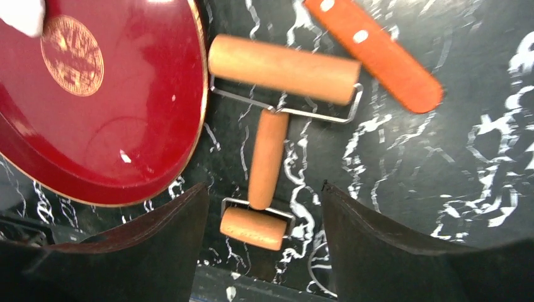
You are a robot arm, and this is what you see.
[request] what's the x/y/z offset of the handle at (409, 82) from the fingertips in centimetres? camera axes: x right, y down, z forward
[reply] (10.3, -6.6, 3.4)
